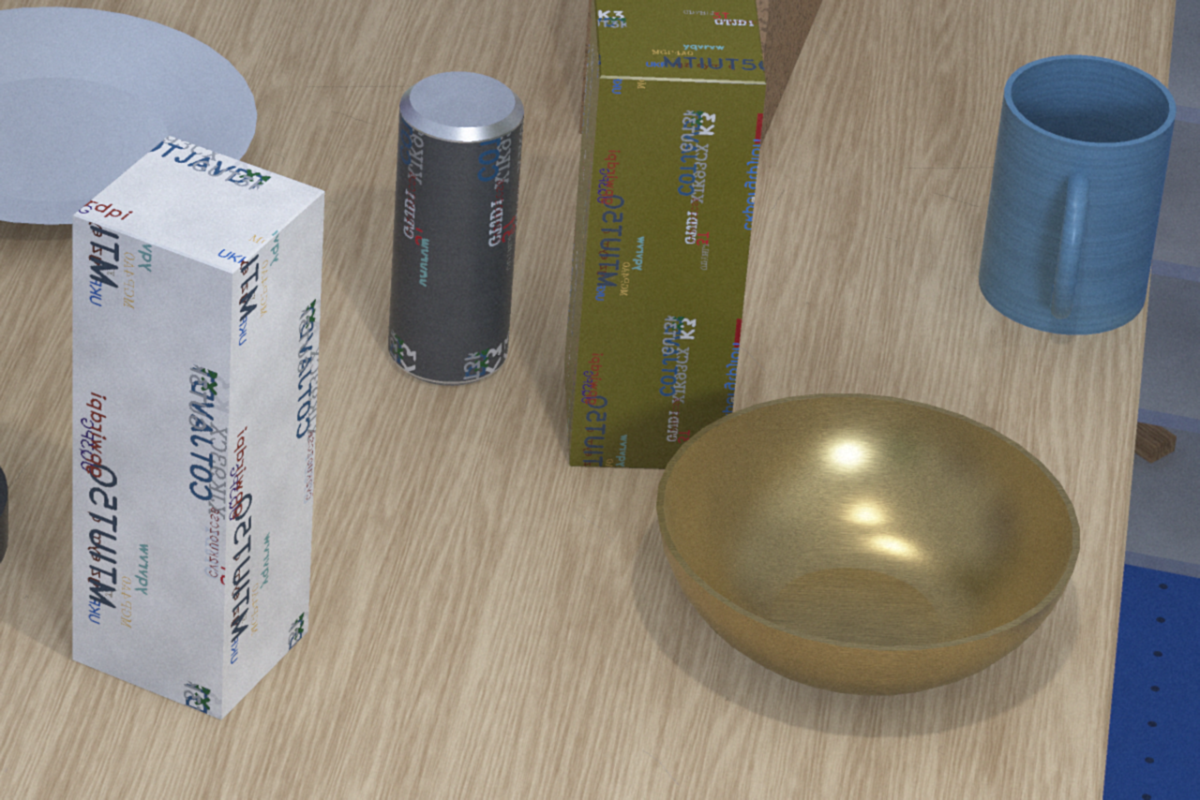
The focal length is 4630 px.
the bowl located at (865, 540) camera depth: 1.95 meters
the mug located at (1075, 194)/the box located at (194, 422) farther from lens: The mug
the box located at (194, 422) distance from pixel (330, 38): 0.54 meters
depth of pixel (421, 353): 2.02 meters
camera-to-pixel (246, 106) distance: 2.17 meters
pixel (1127, 574) range from camera: 3.47 meters
pixel (197, 18) depth estimate: 2.27 meters
depth reading for pixel (804, 295): 2.11 meters
